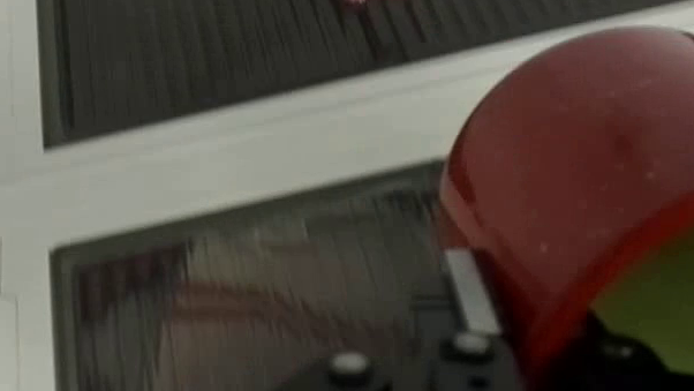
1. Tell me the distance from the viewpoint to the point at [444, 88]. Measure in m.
0.443 meters.
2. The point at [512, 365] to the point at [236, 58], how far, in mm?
371 millimeters.
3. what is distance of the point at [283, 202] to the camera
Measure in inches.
16.4 inches.
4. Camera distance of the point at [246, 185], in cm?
42.3 centimeters.
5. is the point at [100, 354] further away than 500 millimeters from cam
No.
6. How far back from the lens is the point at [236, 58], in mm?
472 millimeters.
